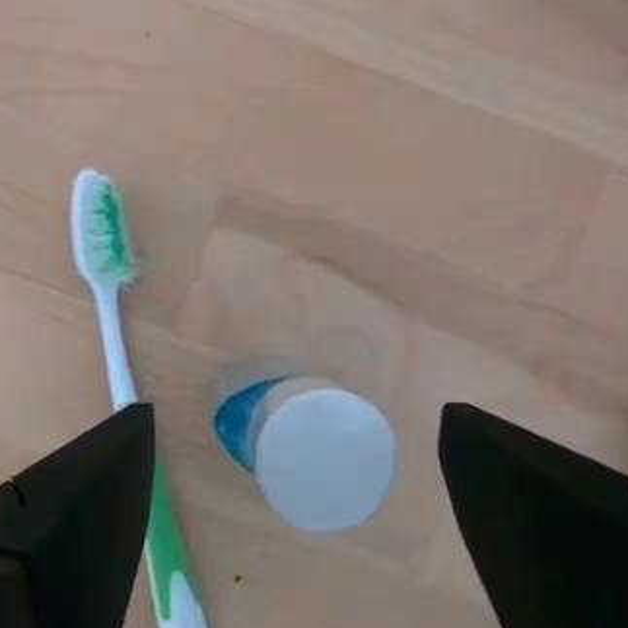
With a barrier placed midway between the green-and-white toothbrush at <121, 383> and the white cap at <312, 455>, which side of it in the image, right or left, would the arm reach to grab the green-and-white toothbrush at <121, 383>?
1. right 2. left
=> 2.
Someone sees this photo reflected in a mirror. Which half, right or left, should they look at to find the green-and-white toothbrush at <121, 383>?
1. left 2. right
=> 2.
